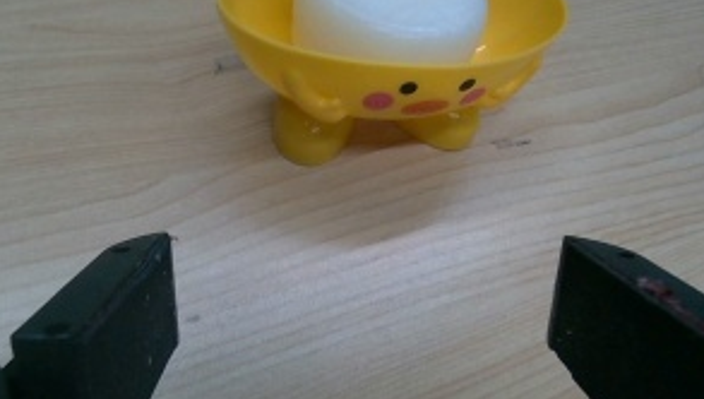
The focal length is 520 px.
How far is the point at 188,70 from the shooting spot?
22.3 centimetres

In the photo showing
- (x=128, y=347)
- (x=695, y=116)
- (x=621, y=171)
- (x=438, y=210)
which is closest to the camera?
(x=128, y=347)

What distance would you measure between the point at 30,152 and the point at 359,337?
0.14 meters

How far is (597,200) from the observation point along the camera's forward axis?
22.8 centimetres

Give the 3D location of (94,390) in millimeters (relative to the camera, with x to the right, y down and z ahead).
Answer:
(-33, 25, 63)

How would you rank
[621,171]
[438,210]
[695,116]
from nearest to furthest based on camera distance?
1. [438,210]
2. [621,171]
3. [695,116]

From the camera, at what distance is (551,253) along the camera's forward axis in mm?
206

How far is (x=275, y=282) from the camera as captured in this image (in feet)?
0.57

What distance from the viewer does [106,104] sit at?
20.3cm

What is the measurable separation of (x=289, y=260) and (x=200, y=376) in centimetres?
4.9

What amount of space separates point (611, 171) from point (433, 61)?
0.385 ft

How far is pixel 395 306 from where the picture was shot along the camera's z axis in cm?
17.9

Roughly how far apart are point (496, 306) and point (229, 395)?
9.7 cm

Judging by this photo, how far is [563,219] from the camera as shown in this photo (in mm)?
218

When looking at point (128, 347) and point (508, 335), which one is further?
point (508, 335)

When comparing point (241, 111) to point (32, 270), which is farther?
point (241, 111)

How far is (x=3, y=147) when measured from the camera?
181 millimetres

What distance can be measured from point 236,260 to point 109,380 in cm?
10.9

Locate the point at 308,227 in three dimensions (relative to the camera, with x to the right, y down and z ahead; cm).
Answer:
(-1.6, 1.0, 19.0)

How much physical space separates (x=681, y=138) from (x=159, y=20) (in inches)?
9.95

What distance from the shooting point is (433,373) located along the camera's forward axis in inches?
6.60

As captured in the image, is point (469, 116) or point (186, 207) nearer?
point (186, 207)

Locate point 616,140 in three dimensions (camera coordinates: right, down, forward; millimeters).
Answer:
(122, -27, 253)
